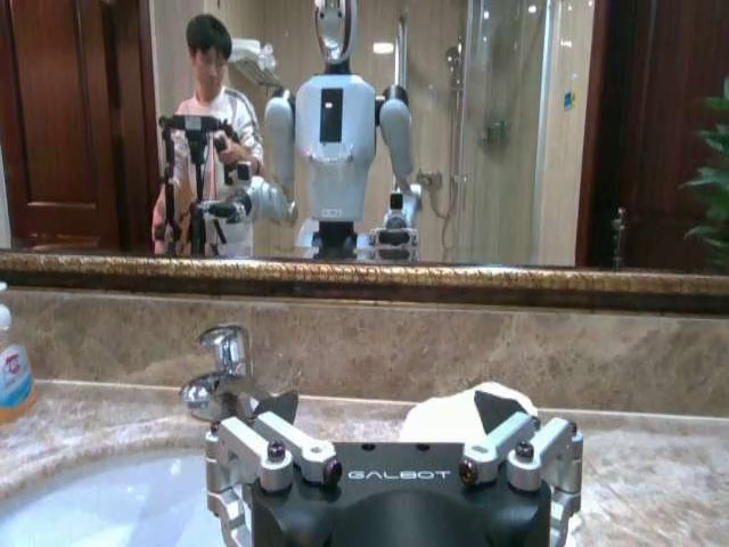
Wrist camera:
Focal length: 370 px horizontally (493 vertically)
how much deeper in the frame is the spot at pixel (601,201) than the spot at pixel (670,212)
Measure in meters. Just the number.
0.35
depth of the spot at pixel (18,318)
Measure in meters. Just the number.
0.64
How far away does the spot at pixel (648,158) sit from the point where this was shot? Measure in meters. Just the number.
1.46
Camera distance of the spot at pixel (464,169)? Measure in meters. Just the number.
2.25
